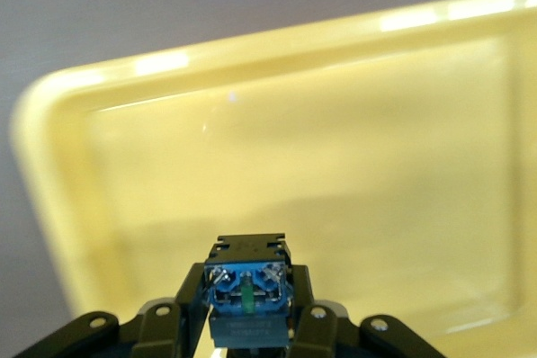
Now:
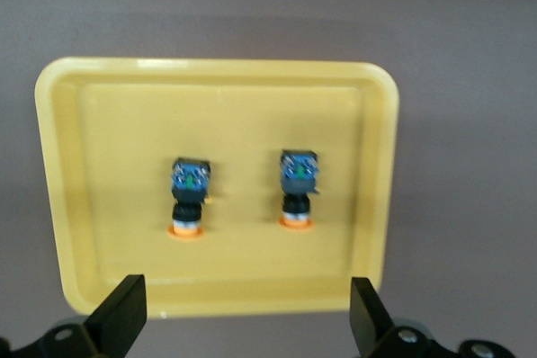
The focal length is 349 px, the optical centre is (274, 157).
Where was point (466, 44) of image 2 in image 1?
out of view
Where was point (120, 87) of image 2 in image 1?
[144, 106]
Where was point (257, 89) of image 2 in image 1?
[351, 69]
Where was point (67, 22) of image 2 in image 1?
[47, 20]
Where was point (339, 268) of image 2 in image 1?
[500, 308]
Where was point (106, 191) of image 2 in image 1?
[151, 263]
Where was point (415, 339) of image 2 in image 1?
on the gripper
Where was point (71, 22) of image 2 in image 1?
[53, 19]
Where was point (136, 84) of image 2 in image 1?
[167, 96]
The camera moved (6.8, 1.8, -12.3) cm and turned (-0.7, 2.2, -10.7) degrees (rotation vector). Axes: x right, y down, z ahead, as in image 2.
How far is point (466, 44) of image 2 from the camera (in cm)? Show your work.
Match in image 1: out of view, so can't triangulate
Estimated depth ≈ 35.5 cm
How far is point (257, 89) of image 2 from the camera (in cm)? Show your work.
Match in image 1: (351, 69)
Lens distortion: small
Corrected for the turn = (351, 69) rotated by (0.7, -2.2, 10.7) degrees = (353, 80)
Disparity in x = 353 - 257 = 96 px
Pixels from centre = 353 - 274 = 79 px
Depth = (focal length * move right - pixels from centre * move ahead) / disparity = (349 * 6.8 - 79 * (-12.3)) / 96 = (2373.2 - (-971.7)) / 96 = 3344.9 / 96 = 34.8 cm
